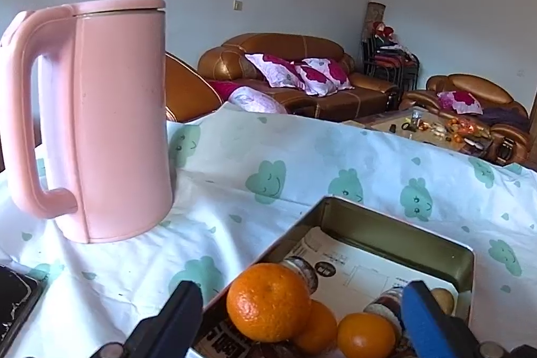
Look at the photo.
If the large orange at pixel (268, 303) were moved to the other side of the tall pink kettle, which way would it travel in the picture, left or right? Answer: left
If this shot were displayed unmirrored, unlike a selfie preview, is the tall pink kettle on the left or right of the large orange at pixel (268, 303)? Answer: left
